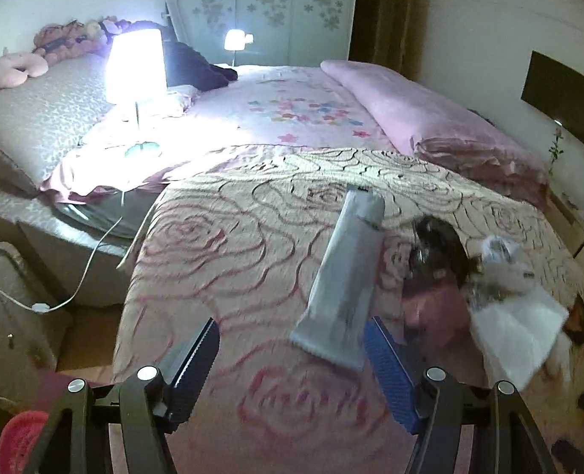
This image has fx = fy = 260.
Prompt: closer one? the surface at (72, 232) / the surface at (406, 159)
Response: the surface at (406, 159)

Prompt: Please tell me whether the surface at (368, 128) or the surface at (409, 215) is farther from the camera.
Response: the surface at (368, 128)

Prompt: Of the two, the surface at (98, 196) and the surface at (182, 467), which one is farther back?
Response: the surface at (98, 196)

Prompt: Quick one: depth of the surface at (316, 324) in centimeters? Spell it out.
Response: fourteen centimetres

